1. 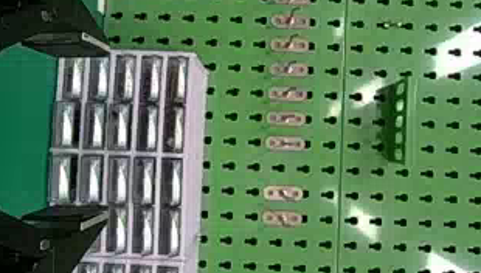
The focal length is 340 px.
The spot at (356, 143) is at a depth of 0.670 meters.
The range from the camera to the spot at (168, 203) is 0.525 meters.
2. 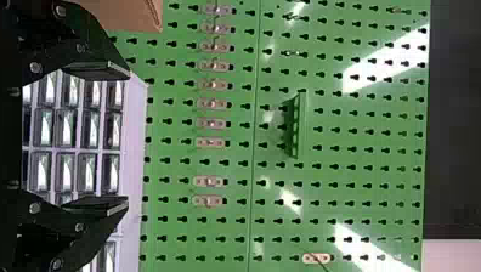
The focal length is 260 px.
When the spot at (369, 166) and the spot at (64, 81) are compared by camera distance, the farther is the spot at (369, 166).
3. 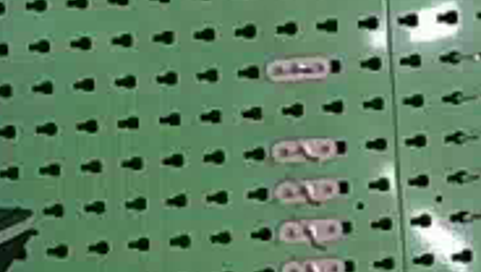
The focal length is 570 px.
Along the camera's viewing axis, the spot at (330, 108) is 0.704 meters out.
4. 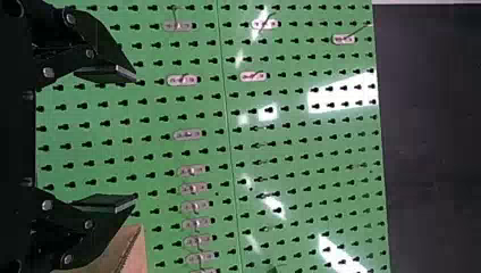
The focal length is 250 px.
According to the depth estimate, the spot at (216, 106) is 0.678 meters from the camera.
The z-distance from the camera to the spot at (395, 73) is 1.651 meters.
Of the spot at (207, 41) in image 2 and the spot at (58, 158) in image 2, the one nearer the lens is the spot at (58, 158) in image 2.
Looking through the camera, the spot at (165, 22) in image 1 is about 0.680 meters away.
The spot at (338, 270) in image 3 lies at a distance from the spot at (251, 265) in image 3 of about 0.105 meters.
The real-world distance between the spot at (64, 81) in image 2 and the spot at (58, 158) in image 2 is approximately 0.149 meters.
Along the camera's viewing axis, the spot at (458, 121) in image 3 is 0.674 meters out.
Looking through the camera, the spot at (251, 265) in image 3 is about 0.702 meters away.
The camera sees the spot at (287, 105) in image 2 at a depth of 0.687 meters.
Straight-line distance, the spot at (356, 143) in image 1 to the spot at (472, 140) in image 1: 0.226 meters.
